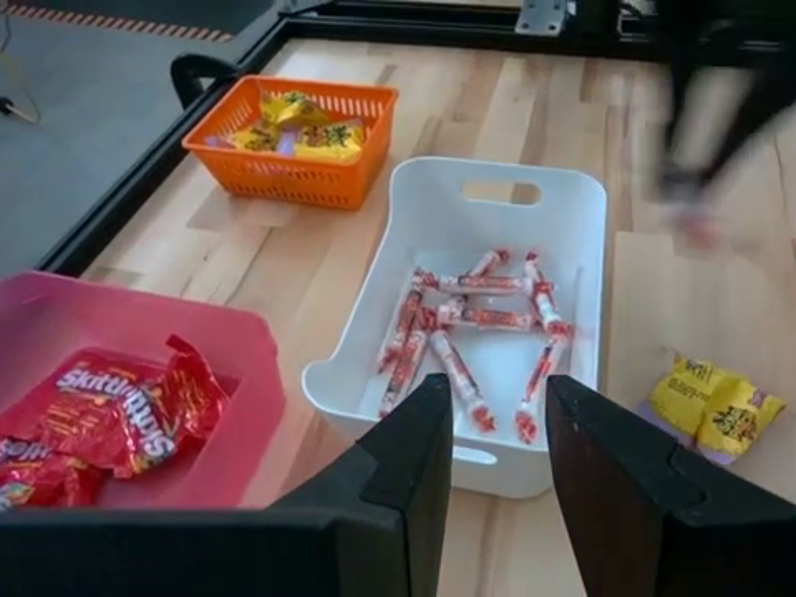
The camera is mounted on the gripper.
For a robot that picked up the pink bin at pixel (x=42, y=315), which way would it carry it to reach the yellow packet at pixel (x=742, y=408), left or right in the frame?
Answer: right
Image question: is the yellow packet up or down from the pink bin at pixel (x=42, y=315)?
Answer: down
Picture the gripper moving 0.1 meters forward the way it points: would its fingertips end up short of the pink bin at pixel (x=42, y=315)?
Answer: Yep.
